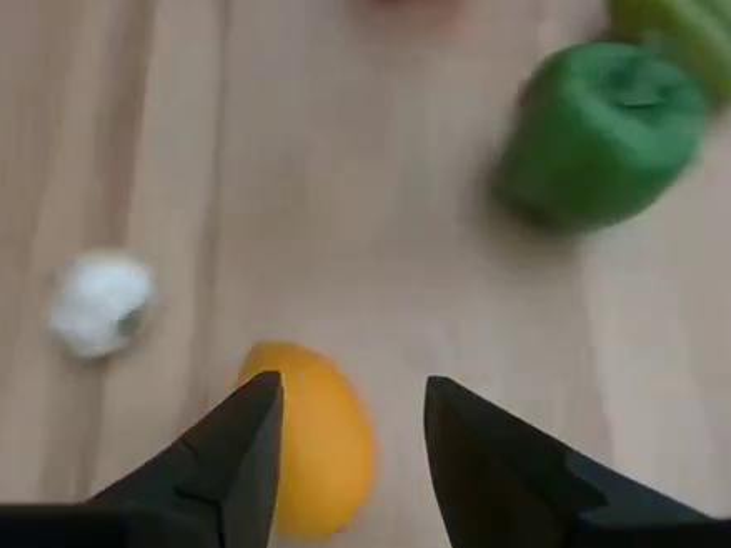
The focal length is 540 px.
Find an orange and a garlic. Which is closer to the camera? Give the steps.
Orange: pixel (328, 435), depth ≈ 19.7 cm
Garlic: pixel (102, 298), depth ≈ 22.5 cm
Compare the depths: 19.7 < 22.5
Closer: orange
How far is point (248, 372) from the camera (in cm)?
21.9
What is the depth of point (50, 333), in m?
0.260
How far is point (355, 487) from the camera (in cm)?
19.6
